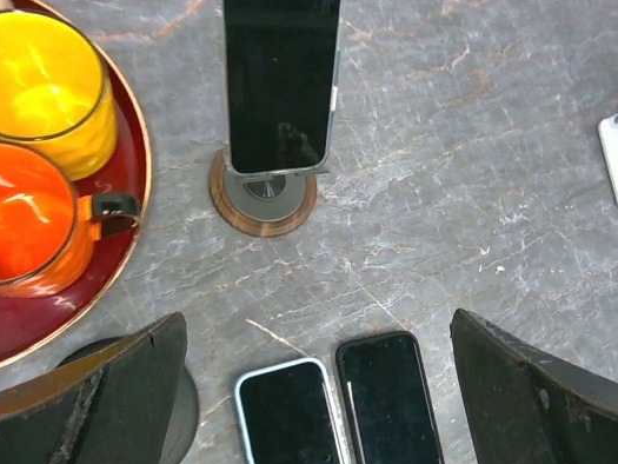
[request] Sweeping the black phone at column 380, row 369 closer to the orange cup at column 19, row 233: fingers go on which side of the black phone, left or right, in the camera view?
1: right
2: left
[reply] 1: right
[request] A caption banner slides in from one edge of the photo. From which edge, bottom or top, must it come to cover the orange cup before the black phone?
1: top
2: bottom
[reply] 1: top
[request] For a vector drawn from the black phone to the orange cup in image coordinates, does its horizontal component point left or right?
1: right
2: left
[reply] 2: left
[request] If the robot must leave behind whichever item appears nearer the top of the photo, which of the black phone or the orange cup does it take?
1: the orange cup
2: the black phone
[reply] 2: the black phone
